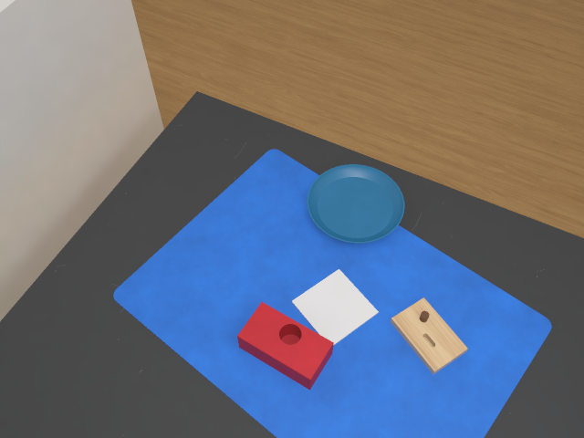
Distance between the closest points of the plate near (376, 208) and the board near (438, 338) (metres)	0.11 meters
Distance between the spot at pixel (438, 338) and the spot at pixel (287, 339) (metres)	0.20 meters
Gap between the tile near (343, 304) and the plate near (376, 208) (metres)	0.04 meters
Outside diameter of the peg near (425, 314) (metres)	0.01 meters
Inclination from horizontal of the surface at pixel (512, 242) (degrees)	0 degrees
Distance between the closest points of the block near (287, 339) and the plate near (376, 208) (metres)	0.15 meters
